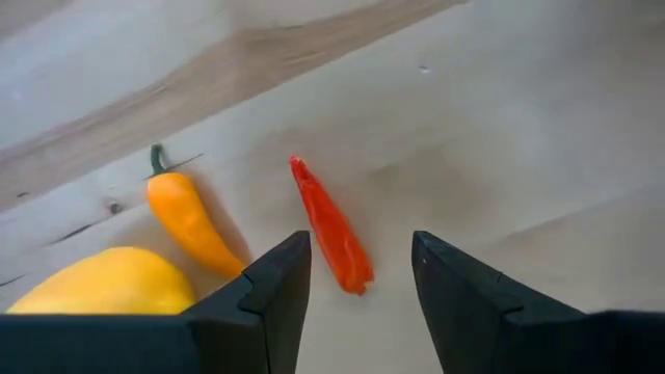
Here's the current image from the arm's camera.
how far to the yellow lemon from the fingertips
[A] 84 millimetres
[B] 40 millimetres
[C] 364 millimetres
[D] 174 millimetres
A
